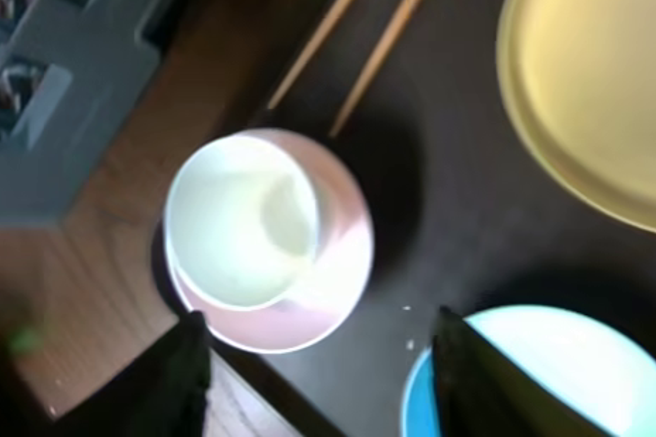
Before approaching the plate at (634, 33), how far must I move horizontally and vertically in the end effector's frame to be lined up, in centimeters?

16.3 cm to the right, 4.3 cm up

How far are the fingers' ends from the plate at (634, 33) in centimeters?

About 24.0 cm

